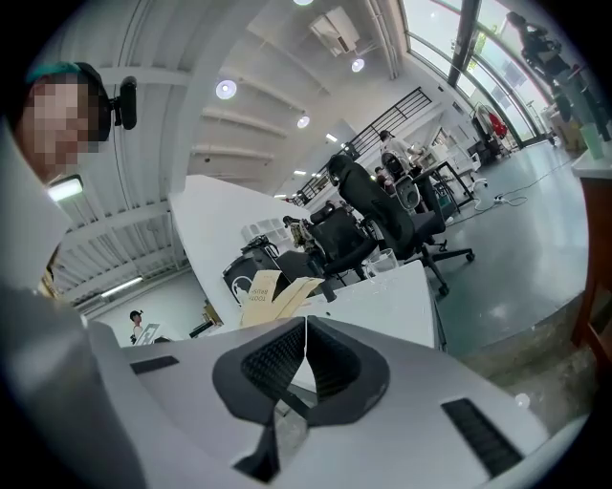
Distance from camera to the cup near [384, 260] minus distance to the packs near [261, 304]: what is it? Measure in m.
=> about 0.20 metres
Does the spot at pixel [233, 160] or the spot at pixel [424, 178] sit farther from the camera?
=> the spot at pixel [233, 160]
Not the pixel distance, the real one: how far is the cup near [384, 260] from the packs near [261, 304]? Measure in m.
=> about 0.35 metres
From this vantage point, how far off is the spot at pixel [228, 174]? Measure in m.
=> about 5.44 metres
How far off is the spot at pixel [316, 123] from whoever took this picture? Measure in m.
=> about 4.79 metres
